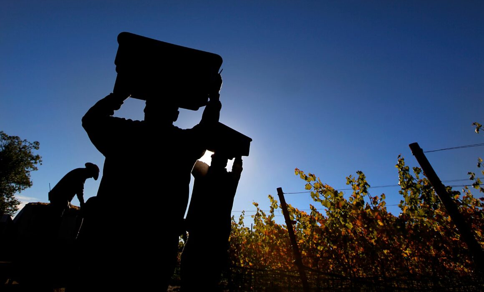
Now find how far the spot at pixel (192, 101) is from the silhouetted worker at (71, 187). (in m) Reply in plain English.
The real-world distance between the silhouetted worker at (71, 187) and the spot at pixel (192, 101) is approximately 2.21 m.
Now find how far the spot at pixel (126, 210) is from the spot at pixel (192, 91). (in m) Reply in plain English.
The real-world distance between the spot at pixel (192, 91) and the spot at pixel (126, 210) is approximately 2.13 m.
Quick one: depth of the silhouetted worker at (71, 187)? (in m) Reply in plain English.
Seen from the camera, the silhouetted worker at (71, 187) lies at a depth of 3.44 m.
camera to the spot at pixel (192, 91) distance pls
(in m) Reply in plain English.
Along the camera's viewing axis, the spot at pixel (192, 91) is 4.23 m out.
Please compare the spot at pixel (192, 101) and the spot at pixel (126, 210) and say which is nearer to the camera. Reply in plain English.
Comparing how far the spot at pixel (192, 101) and the spot at pixel (126, 210) are from the camera, the nearer is the spot at pixel (126, 210).
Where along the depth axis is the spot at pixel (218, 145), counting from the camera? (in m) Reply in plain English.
The image puts the spot at pixel (218, 145) at a depth of 3.79 m.
